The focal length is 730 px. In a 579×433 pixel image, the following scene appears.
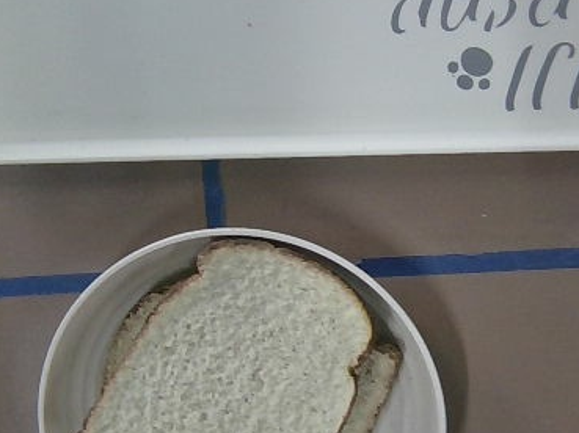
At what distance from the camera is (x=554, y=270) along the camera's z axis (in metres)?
0.343

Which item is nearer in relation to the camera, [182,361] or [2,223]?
[182,361]

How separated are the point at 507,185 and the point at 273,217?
0.114m

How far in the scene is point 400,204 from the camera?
0.350 metres

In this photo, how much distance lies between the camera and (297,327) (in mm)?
334

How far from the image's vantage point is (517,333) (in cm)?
35.0

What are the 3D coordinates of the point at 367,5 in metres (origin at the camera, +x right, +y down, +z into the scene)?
(0.036, -0.097, 0.336)

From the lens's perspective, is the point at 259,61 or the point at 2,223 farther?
the point at 2,223

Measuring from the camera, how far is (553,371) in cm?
35.1

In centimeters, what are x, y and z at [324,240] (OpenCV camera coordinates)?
(1.7, 1.2, 35.9)

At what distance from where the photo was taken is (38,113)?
0.367 metres

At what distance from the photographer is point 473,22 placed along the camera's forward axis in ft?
1.084

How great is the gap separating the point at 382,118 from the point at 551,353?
14.2 centimetres

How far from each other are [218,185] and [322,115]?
0.062 m

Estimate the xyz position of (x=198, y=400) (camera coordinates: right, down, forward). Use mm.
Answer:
(-42, 85, 336)

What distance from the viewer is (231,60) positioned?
349 mm

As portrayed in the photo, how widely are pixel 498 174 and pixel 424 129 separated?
0.041 m

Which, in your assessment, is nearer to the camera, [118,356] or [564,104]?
[564,104]

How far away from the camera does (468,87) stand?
1.099ft

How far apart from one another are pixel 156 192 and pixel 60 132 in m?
0.054

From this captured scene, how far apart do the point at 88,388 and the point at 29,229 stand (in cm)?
8.6
